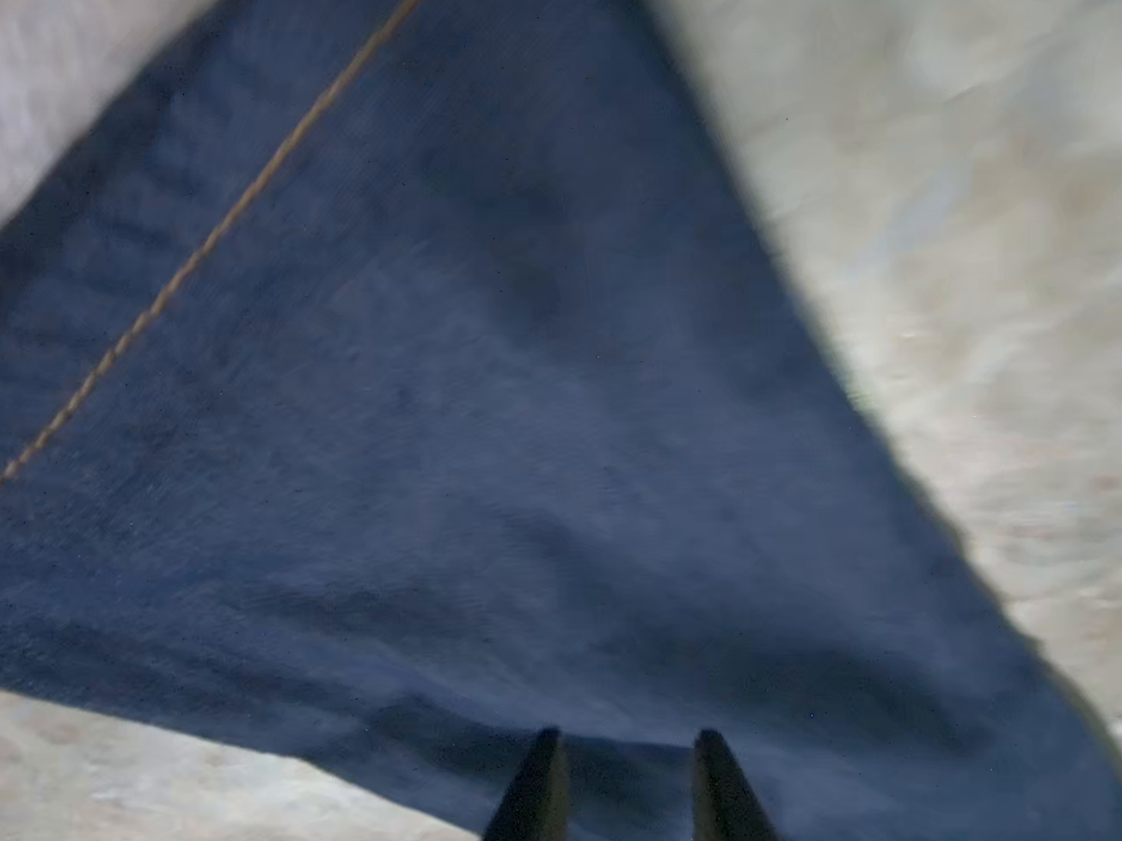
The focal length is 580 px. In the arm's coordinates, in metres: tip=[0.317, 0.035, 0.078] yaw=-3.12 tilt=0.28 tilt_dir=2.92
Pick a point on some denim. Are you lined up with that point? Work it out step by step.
Denim: at (439, 385)
Spot straight below the gripper: (562, 497)
Offset right in the picture ≈ -0.025 m
Offset up in the picture ≈ 0.035 m
Picture right, in the arm's axes = (cos(yaw), sin(yaw)) = (cos(-3.12), sin(-3.12)) = (-1.000, -0.022)
Picture up, in the arm's axes = (-sin(yaw), cos(yaw)) = (0.022, -1.000)
Move = offset right * picture right + offset up * picture up = -0.025 * (-1.000, -0.022) + 0.035 * (0.022, -1.000) = (0.026, -0.034) m
Goal = tip + move = (0.317, 0.035) + (0.026, -0.034) = (0.343, 0.001) m
Distance to move = sqrt(0.026^2 + (-0.034)^2) = 0.043 m
Lined up (within 0.02 m)? 0.043 >= 0.02, so no
